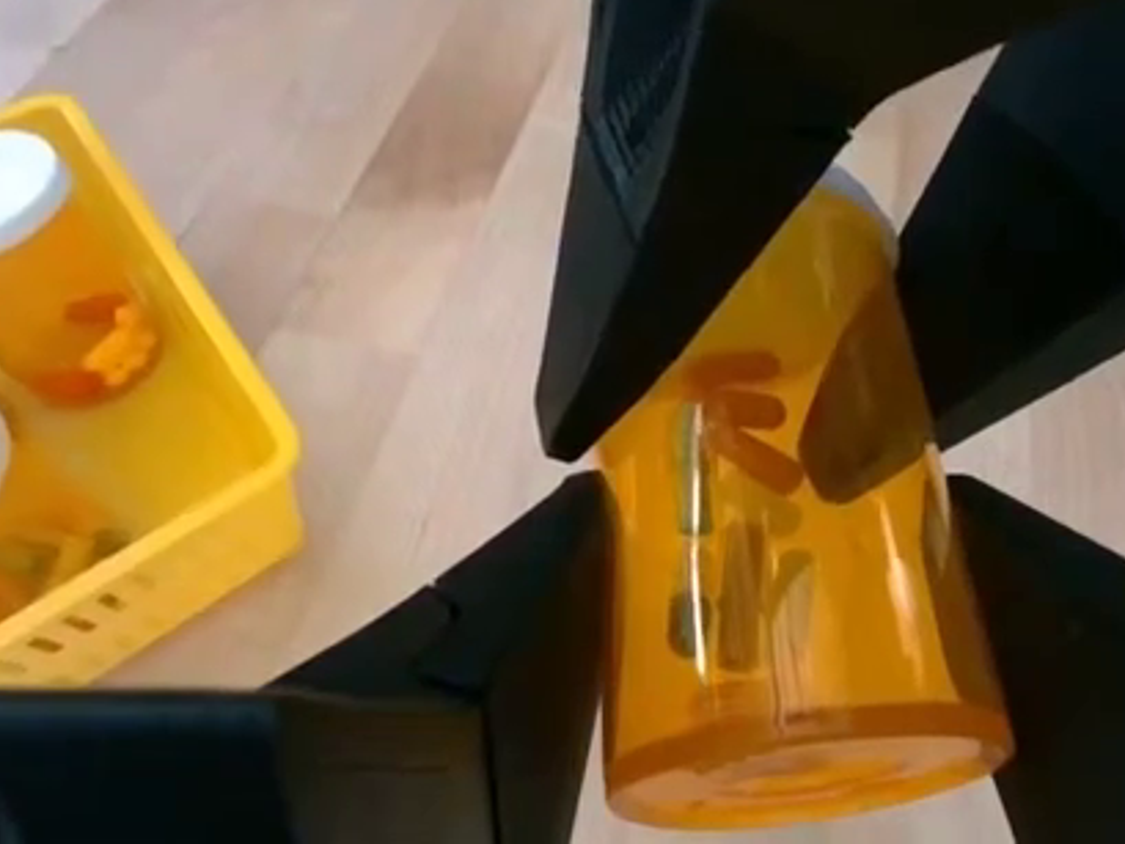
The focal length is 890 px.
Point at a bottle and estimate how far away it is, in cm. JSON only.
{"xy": [785, 575], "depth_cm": 8.3}
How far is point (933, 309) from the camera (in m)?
0.116
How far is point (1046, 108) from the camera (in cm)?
10.9
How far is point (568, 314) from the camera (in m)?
0.096
